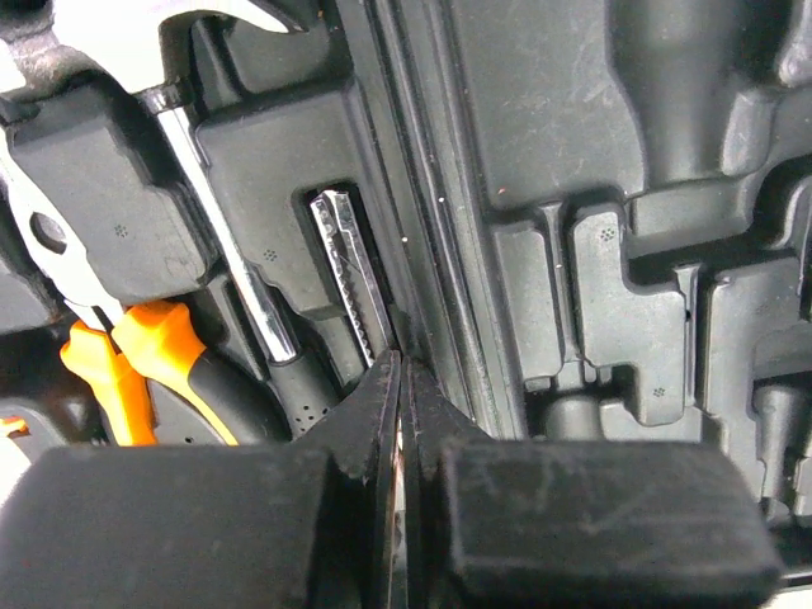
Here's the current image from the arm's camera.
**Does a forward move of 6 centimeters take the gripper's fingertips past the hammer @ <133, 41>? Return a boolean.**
True

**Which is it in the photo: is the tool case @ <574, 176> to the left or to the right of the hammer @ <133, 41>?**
right

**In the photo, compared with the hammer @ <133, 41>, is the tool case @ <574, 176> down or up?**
down

